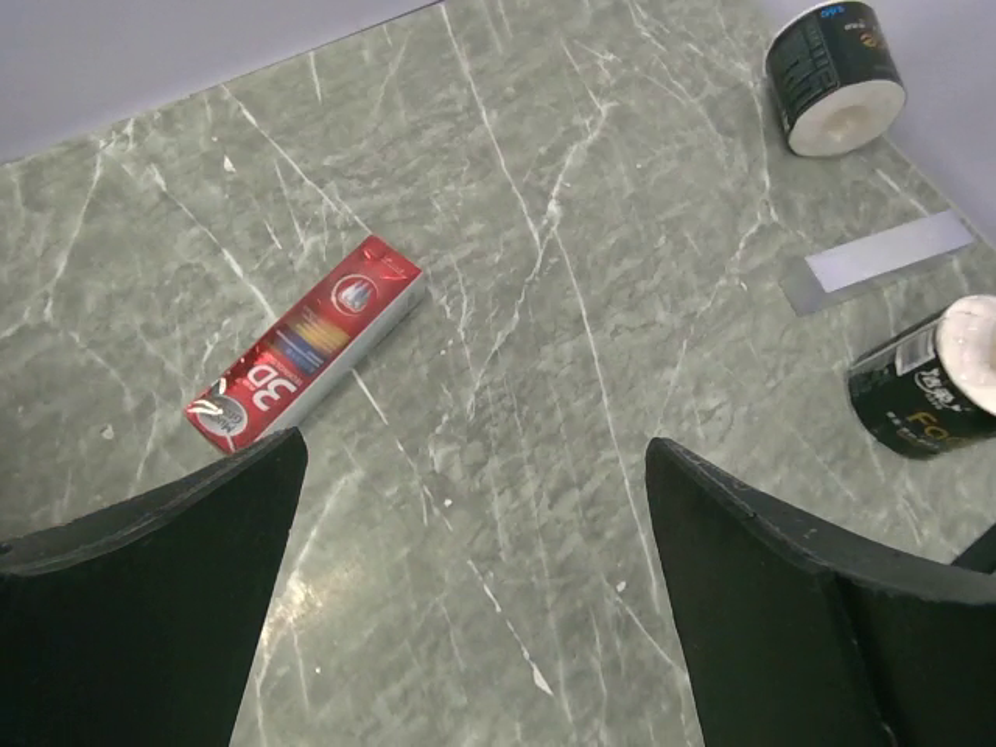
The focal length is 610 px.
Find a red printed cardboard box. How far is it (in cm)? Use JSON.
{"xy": [302, 357], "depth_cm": 44.6}
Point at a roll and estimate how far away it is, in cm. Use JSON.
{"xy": [838, 92], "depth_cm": 53.5}
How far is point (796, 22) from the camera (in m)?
0.57
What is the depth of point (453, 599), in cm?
43.4
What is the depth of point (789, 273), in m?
0.56
